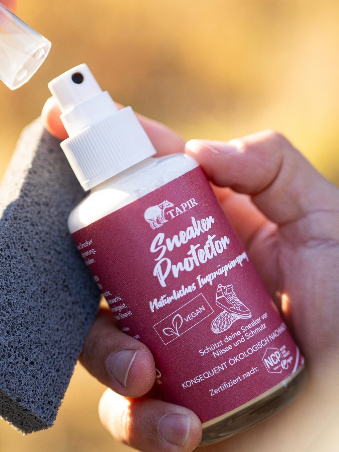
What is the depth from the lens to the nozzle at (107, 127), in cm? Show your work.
Opposite edges: (65, 71), (120, 172)
True size across the line of sight ≈ 3.7 cm
Apparent size = √((120 - 65)² + (172 - 71)²) = 115 px
Focal length ≈ 1560 px
Distance = focal length · true size / apparent size = 1560 · 3.7 / 115 = 50.2 cm
